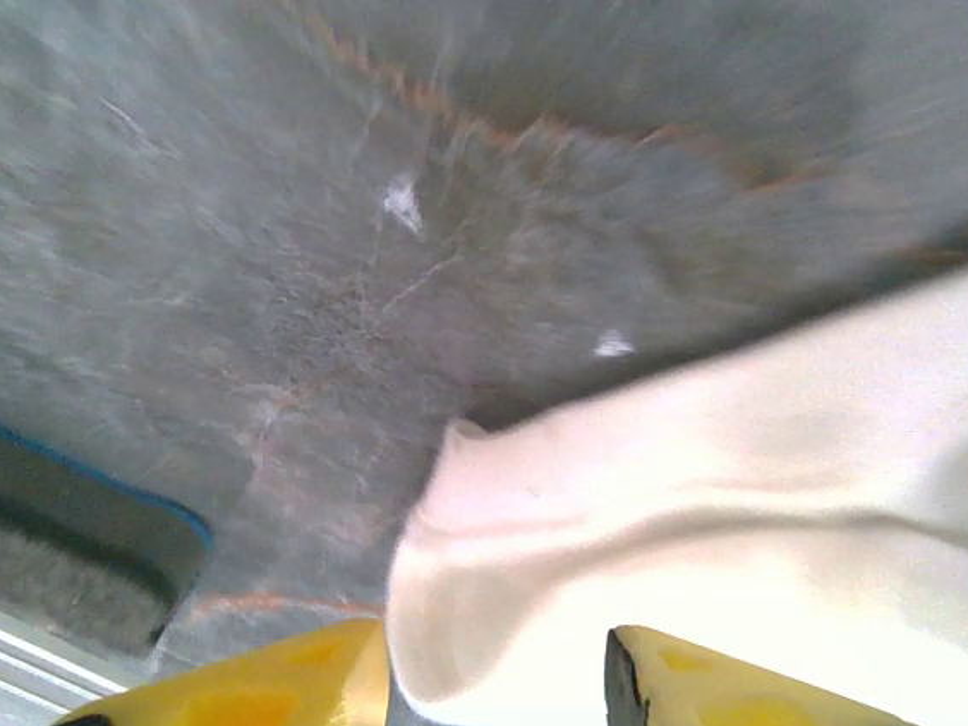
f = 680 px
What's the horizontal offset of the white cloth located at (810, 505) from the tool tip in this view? right: 4.9 cm
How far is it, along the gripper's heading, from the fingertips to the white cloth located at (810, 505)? 1.9 cm
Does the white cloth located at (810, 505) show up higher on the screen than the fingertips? yes
